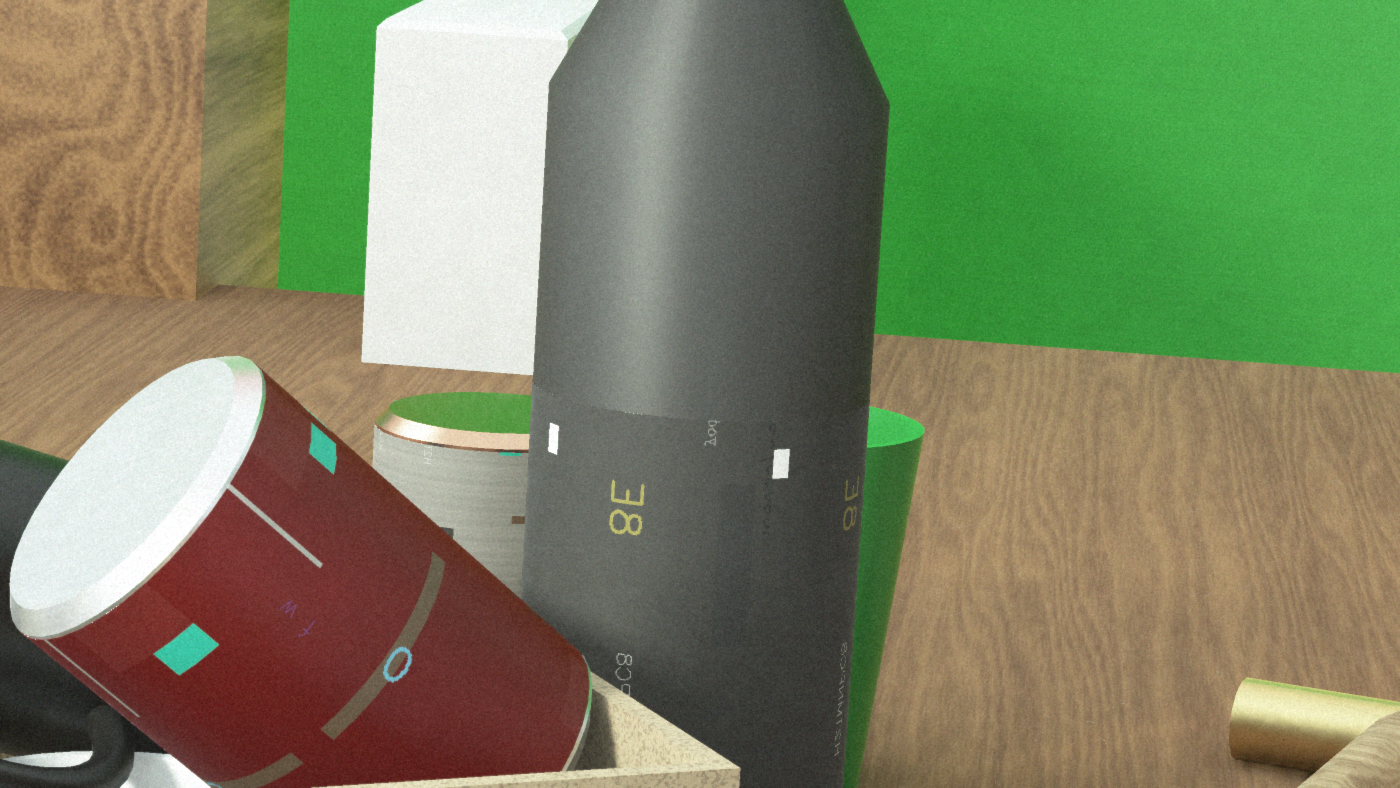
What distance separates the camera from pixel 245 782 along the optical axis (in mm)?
848

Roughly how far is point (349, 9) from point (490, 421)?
7.322 feet

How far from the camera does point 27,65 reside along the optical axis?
2067mm

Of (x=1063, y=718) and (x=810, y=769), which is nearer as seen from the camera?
(x=810, y=769)

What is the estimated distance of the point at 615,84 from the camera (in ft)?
3.31

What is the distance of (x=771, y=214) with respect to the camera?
3.304 ft

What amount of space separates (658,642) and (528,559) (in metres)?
0.05

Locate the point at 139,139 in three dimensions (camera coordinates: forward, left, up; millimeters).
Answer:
(2068, 286, 130)

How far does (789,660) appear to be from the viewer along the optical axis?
1034mm

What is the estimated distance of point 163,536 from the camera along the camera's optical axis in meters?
0.81

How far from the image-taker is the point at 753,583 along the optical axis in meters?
1.02

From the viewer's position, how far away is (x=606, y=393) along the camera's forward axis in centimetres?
102.0

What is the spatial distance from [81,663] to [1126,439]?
1.07m

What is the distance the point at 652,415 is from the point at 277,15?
1.26 m

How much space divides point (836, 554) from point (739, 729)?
2.03 inches

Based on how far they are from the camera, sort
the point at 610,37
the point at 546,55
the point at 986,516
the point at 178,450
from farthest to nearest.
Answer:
the point at 546,55 → the point at 986,516 → the point at 610,37 → the point at 178,450

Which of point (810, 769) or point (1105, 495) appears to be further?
point (1105, 495)

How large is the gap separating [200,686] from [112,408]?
970 mm

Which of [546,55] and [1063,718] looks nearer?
[1063,718]

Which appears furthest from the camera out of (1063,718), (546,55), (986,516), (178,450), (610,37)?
(546,55)

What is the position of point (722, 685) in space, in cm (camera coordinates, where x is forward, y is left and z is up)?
(102.7, -0.6, -7.4)

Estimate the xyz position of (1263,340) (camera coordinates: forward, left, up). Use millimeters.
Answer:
(3197, -444, 42)

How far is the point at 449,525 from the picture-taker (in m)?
1.22
